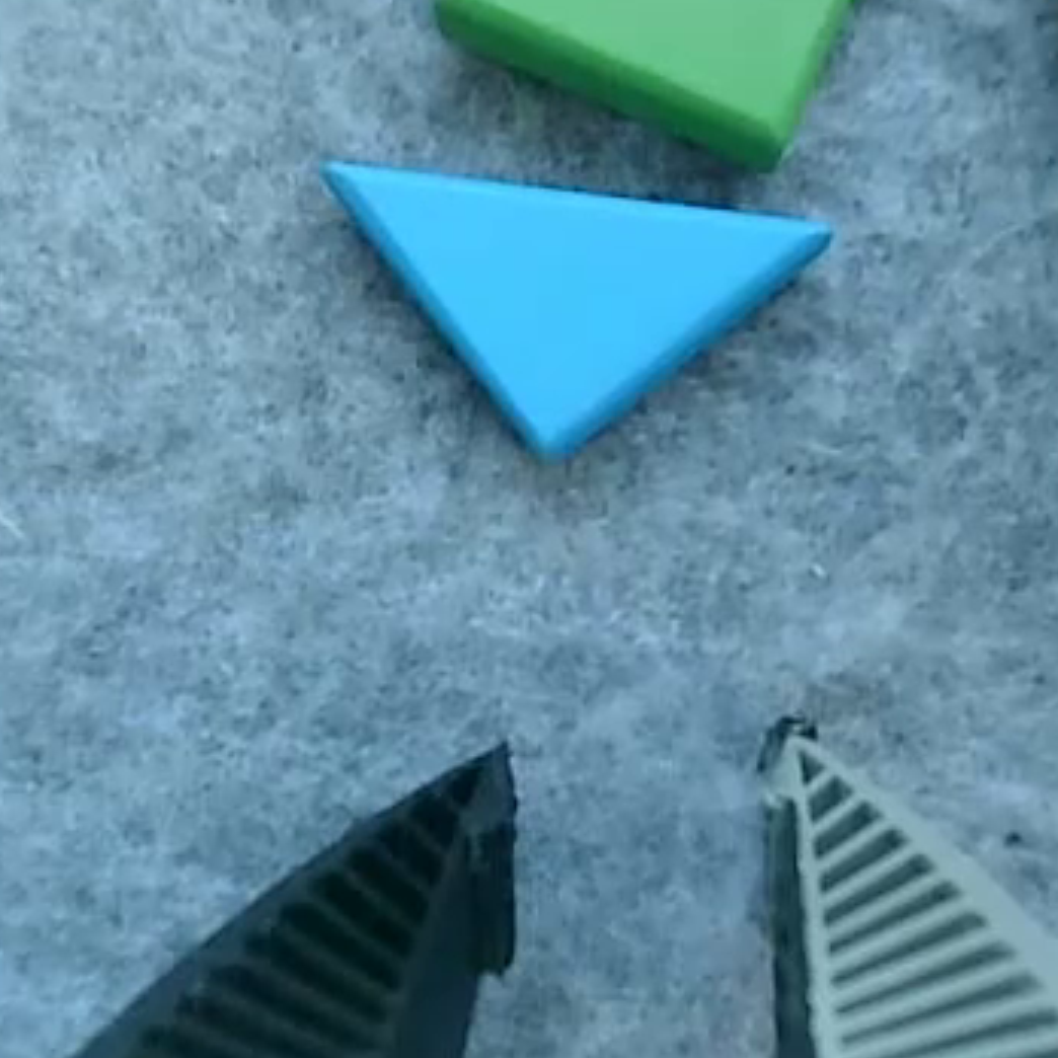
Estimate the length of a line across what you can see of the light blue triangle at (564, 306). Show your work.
Actual span ≈ 2.4 cm
Edge pixels: (547, 457), (579, 188)
Span in pixels = √((579 − 547)² + (457 − 188)²) = 271 px
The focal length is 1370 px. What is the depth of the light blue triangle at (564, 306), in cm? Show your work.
Distance from the camera = focal length × actual span ÷ span in pixels = 1370 × 2.4 ÷ 271 = 12.1 cm
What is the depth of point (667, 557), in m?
0.13
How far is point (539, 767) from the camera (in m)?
0.13
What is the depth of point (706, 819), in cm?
12.6
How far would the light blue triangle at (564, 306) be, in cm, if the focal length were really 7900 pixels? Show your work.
Distance from the camera = focal length × actual span ÷ span in pixels = 7900 × 2.4 ÷ 271 = 70.0 cm
